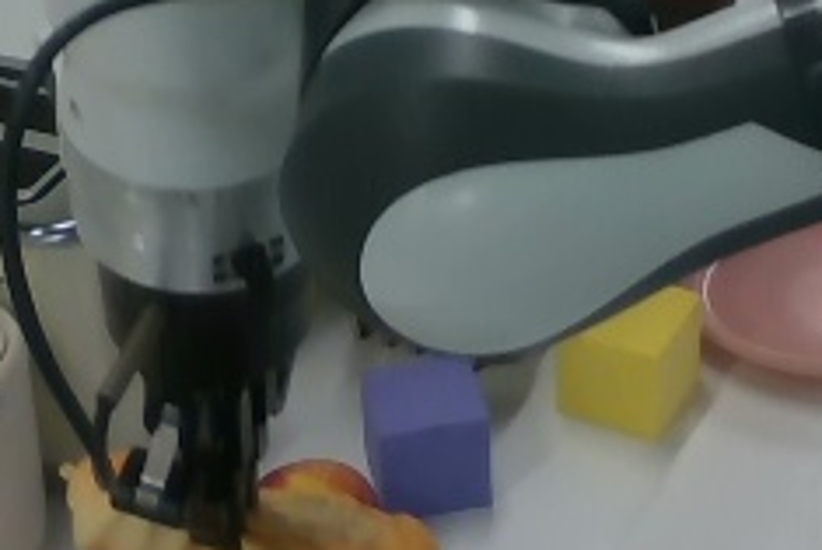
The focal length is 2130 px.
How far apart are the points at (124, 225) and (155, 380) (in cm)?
8.1
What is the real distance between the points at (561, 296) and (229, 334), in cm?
18.4
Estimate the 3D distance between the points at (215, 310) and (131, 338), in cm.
4.0
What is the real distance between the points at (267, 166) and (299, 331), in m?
0.10
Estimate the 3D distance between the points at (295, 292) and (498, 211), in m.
0.20
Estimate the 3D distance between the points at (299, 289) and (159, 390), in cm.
6.1
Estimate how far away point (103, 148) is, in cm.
65.0
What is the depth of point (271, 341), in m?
0.72
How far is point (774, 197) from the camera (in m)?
0.54
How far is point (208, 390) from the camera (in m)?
0.73
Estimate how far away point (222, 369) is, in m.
0.72
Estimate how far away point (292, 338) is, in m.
0.72
